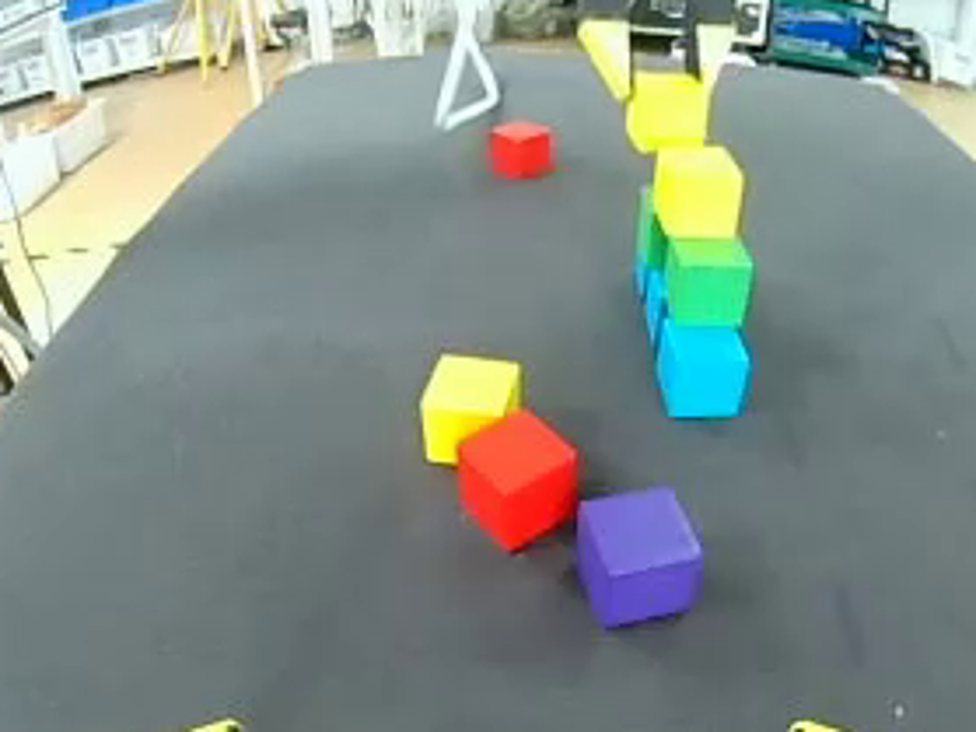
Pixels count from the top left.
Gust hitting the blue cube at 704,362 on its centre-facing side: would it move left or right in the photo?
Right.
Suppose wrapping paper unrolled sideways across the frame reached the yellow cube at 470,394 first and the blue cube at 704,362 second. Which edge, right or left, did it start at?
Left.
With x increasing toward the image's left edge, which of the purple cube at 634,537 or the yellow cube at 470,394 has the larger x?
The yellow cube.
